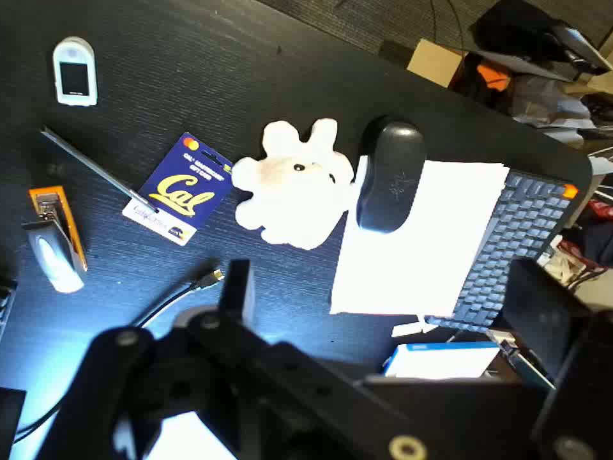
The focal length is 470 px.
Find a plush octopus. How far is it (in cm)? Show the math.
Pixel: (292, 186)
Edge pixels: (290, 124), (296, 247)
Size in pixels = sqrt((296 - 290)^2 + (247 - 124)^2) = 123 px
Real size ≈ 15.3 cm
Depth = focal length * real size / size in pixels = 470 * 15.3 / 123 = 58.5 cm
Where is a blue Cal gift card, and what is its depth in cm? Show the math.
Pixel: (181, 186)
Edge pixels: (152, 230), (215, 150)
Size in pixels = sqrt((215 - 152)^2 + (230 - 150)^2) = 102 px
Real size ≈ 13.5 cm
Depth = focal length * real size / size in pixels = 470 * 13.5 / 102 = 62.2 cm
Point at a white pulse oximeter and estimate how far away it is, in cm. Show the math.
Pixel: (75, 69)
Edge pixels: (71, 36), (77, 106)
Size in pixels = sqrt((77 - 71)^2 + (106 - 36)^2) = 70 px
Real size ≈ 6.8 cm
Depth = focal length * real size / size in pixels = 470 * 6.8 / 70 = 45.7 cm
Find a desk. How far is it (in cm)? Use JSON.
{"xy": [170, 57], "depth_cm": 50.6}
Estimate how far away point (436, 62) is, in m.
1.33
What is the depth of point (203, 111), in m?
0.55
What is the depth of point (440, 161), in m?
0.68
